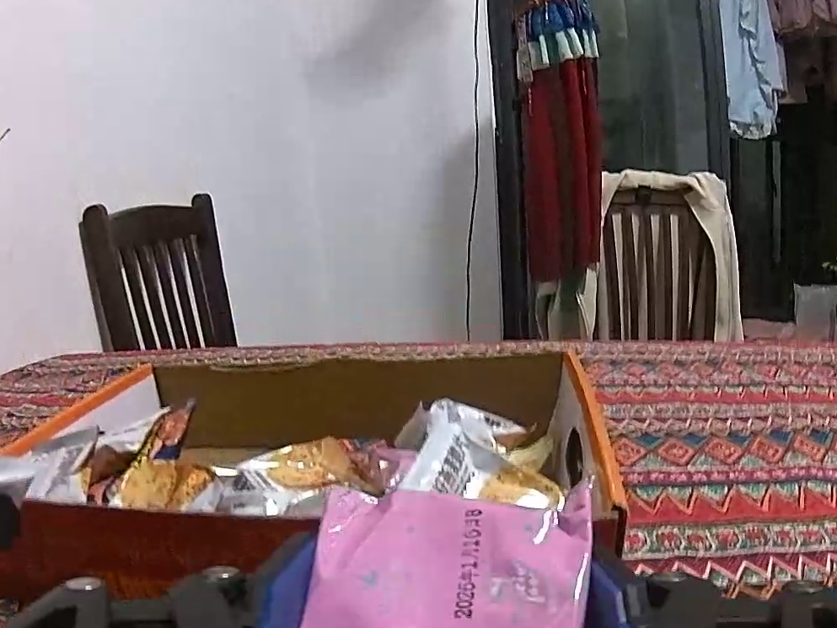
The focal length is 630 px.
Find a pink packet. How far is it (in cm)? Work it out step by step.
Location: (444, 599)
Edges: (307, 594), (586, 600)
Size in pixels = sqrt((586 - 307)^2 + (600 - 594)^2) = 279 px
Physical size: about 5.4 cm
Depth = focal length * physical size / size in pixels = 630 * 5.4 / 279 = 12.2 cm
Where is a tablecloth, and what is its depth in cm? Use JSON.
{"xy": [823, 532], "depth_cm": 30.7}
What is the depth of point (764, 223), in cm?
311.6
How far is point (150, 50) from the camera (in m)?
1.027
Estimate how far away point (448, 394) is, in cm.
44.3
